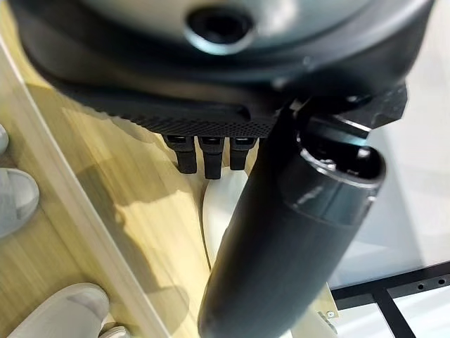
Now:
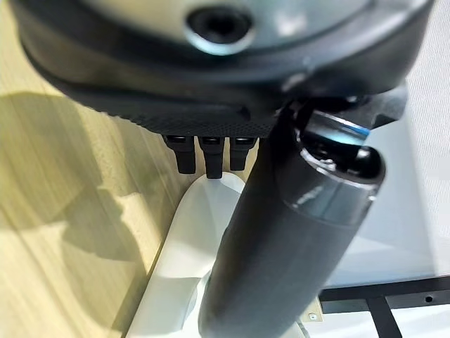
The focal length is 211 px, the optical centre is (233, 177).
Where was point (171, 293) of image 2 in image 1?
hidden
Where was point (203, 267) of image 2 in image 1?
hidden
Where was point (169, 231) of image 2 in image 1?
hidden
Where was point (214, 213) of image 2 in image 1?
hidden
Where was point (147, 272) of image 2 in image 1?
hidden
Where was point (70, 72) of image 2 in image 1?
on the gripper
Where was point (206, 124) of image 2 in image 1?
on the gripper
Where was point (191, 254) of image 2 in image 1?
hidden
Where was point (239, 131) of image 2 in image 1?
on the gripper
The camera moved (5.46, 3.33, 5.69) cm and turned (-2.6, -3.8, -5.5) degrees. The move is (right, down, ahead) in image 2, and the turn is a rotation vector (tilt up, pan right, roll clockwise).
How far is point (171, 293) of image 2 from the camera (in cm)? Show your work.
Match in image 1: hidden, so can't triangulate
Depth: about 14.6 cm
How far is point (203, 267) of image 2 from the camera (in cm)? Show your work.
Match in image 1: hidden, so can't triangulate
Depth: about 15.6 cm
